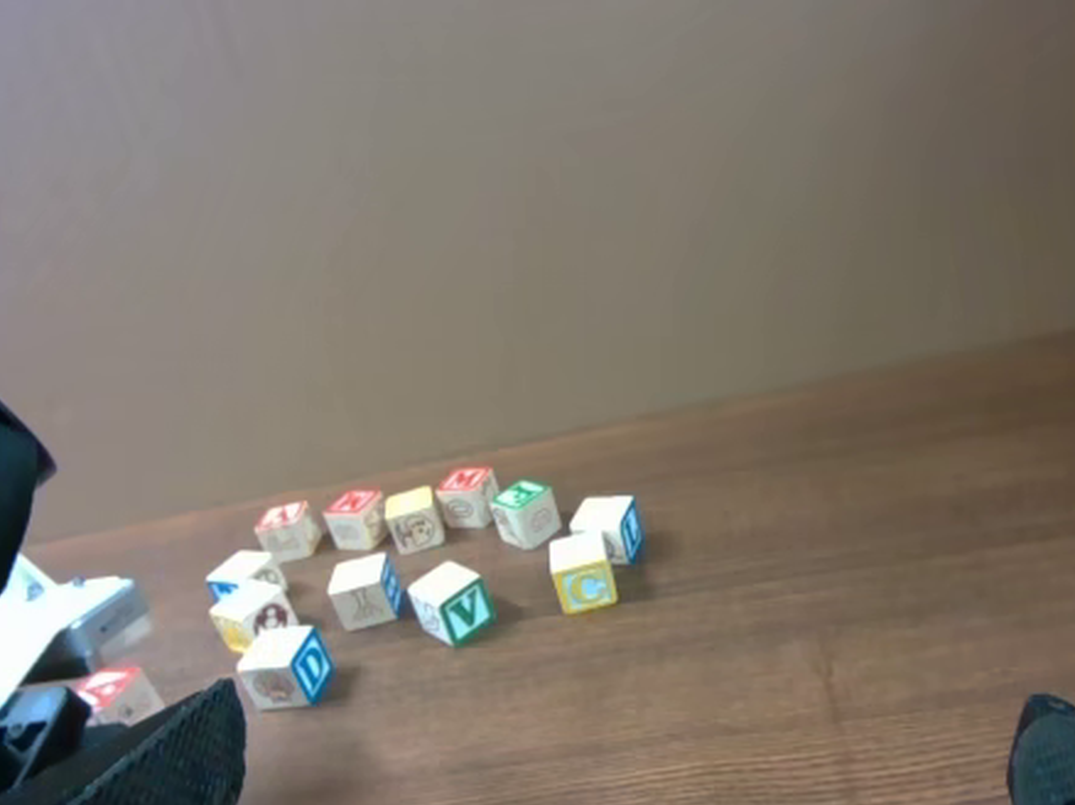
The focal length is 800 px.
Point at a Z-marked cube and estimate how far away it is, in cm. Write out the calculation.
Pixel: (283, 666)
Opposite edges: (277, 629), (293, 706)
Size in the image = √((293 − 277)² + (706 − 629)²) = 79 px
True size ≈ 4.0 cm
Depth = focal length × true size / size in the image = 800 × 4.0 / 79 = 40.5 cm
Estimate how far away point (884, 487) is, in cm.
47.1
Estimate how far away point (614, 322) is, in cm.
60.1
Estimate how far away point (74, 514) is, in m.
0.668
